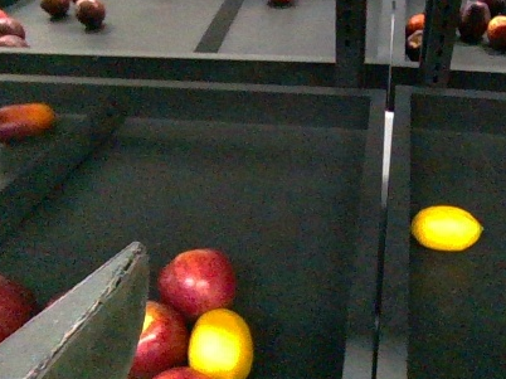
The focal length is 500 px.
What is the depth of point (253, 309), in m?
0.57
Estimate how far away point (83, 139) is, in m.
0.85
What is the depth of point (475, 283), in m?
0.60
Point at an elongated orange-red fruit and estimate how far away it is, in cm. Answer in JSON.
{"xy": [20, 122], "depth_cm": 86.3}
